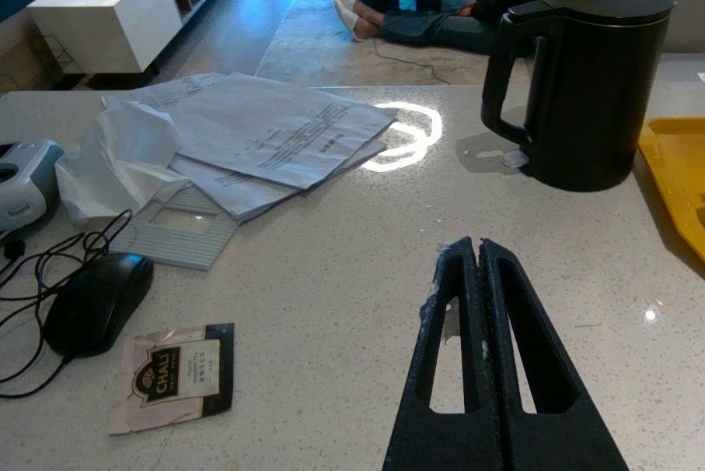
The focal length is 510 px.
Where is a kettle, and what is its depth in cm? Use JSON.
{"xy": [596, 31], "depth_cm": 45.3}
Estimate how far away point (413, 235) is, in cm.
52.4
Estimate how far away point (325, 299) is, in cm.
46.7
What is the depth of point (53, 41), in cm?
229.4
